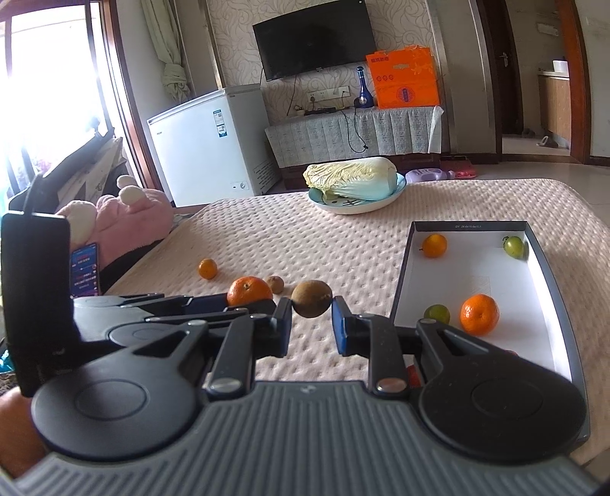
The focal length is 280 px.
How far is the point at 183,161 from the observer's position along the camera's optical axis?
2.022 metres

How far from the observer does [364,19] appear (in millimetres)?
1591

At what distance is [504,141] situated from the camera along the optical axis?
2.308 metres

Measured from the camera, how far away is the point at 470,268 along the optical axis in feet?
1.034

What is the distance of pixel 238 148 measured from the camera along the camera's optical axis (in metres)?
1.843

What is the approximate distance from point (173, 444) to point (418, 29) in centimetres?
233.4

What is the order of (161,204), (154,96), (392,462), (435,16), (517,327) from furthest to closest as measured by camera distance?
1. (154,96)
2. (435,16)
3. (161,204)
4. (517,327)
5. (392,462)

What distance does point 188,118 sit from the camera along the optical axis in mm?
1803

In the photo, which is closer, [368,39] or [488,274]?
[488,274]

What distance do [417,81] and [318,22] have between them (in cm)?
92.6

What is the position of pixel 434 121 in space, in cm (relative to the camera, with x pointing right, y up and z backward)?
(77.0, 68.8, -152.3)

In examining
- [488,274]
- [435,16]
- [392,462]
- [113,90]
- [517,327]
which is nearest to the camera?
[392,462]

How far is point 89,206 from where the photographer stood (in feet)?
1.754

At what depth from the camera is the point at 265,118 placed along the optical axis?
7.066ft

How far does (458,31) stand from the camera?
145.2 cm

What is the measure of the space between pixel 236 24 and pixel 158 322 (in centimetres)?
263.0

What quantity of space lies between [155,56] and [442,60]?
248.4 centimetres

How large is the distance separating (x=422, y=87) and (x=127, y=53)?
2.378 m

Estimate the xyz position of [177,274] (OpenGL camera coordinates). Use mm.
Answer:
(-237, -74, -463)

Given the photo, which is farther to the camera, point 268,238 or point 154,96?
point 154,96

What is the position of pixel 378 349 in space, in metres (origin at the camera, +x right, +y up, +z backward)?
(0.019, -0.032, -0.072)

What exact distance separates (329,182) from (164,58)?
253.4cm
